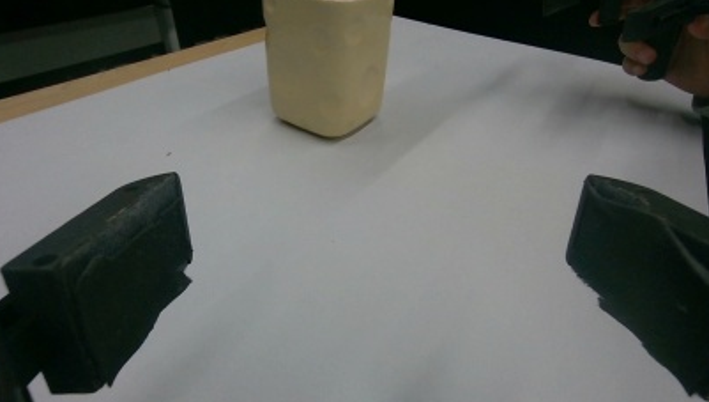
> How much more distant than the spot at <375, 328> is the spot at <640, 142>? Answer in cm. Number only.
17.2
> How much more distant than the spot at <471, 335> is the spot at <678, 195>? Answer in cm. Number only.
10.9
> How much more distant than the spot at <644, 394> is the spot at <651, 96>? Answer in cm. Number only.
27.9
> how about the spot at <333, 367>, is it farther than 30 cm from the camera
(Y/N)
N.
